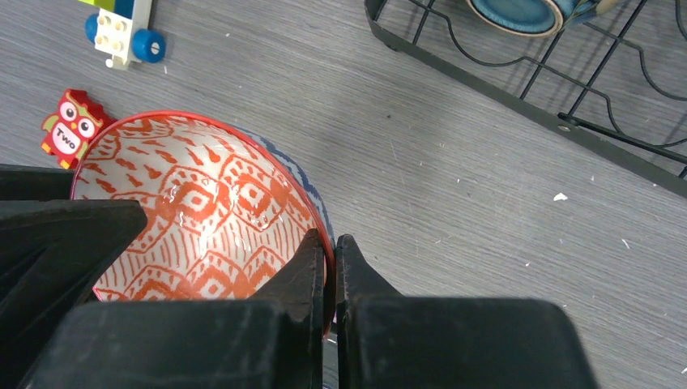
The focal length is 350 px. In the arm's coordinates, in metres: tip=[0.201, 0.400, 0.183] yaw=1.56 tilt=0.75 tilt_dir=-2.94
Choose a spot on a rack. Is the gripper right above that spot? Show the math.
Rack: pixel (604, 104)
Where the gripper would land: (371, 192)
Gap right in the picture ≈ 0.179 m
Gap up in the picture ≈ 0.072 m
Picture right, in the arm's axes = (cos(yaw), sin(yaw)) = (cos(1.56), sin(1.56)) = (0.011, 1.000)
Picture up, in the arm's axes = (-sin(yaw), cos(yaw)) = (-1.000, 0.011)
Move = gap right × picture right + gap up × picture up = 0.179 × (0.011, 1.000) + 0.072 × (-1.000, 0.011) = (-0.070, 0.180) m
New position = tip + move = (0.201, 0.400) + (-0.070, 0.180) = (0.131, 0.580) m
Length of the move = √((-0.070)² + 0.180²) = 0.193 m
Lined up (within 0.02 m)? 0.193 ≥ 0.02, so no
